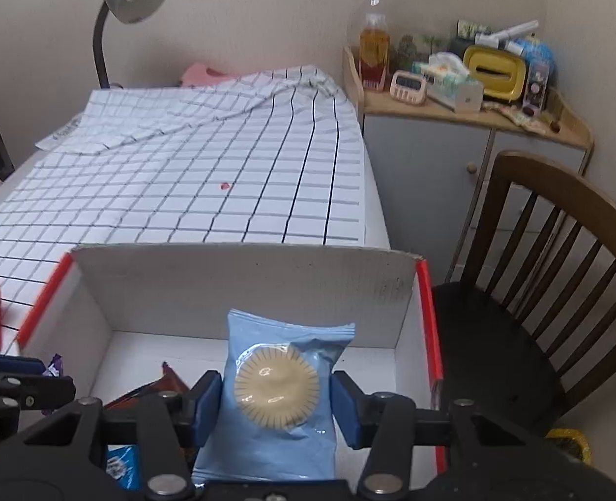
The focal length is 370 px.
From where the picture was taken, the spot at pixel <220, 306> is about 0.289 metres away.
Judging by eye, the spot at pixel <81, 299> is 0.267 metres from the camera.
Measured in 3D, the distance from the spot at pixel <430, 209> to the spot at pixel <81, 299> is 0.761 metres.
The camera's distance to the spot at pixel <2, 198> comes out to 0.561 metres.
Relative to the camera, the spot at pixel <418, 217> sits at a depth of 0.856 metres.
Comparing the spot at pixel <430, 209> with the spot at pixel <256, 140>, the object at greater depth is the spot at pixel <430, 209>.
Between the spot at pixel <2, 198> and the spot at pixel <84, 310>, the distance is 0.552 metres.
